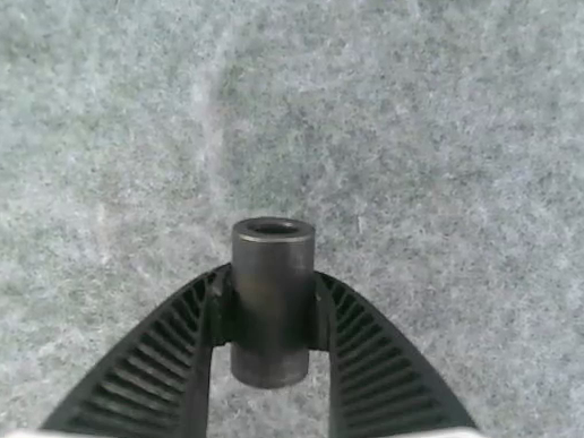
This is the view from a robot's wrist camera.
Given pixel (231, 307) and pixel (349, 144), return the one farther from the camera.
Pixel (349, 144)
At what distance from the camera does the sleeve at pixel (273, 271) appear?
11.9 cm
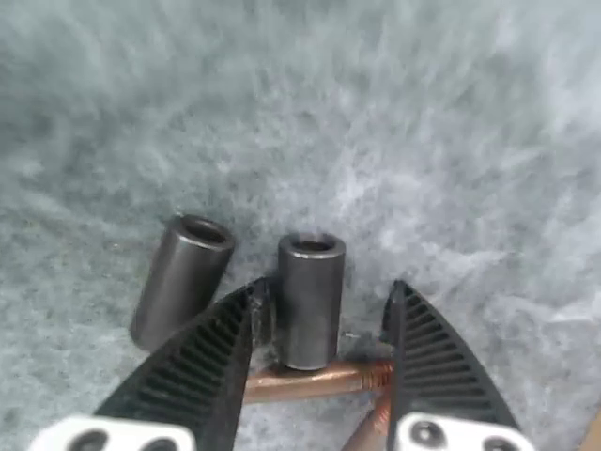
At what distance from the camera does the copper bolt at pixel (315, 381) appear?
12.8 cm
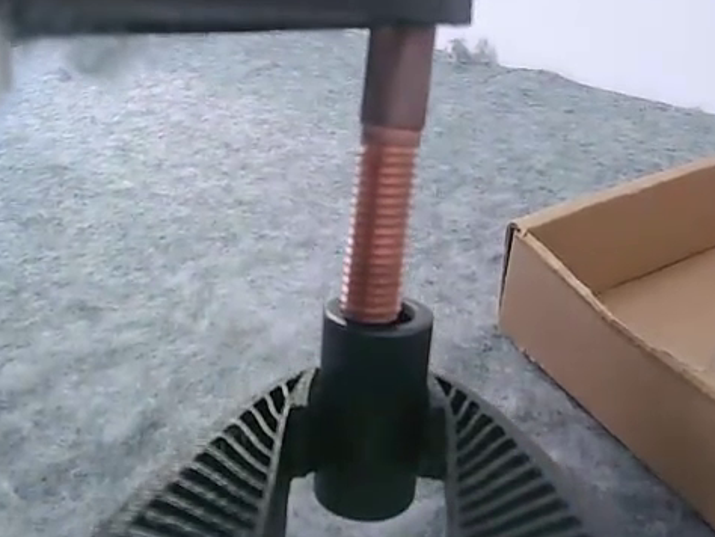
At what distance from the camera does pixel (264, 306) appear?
25.9 cm
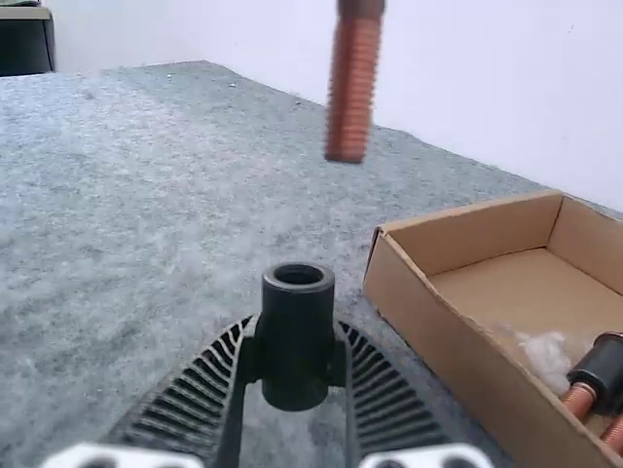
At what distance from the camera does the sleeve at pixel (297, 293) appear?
11.2 cm
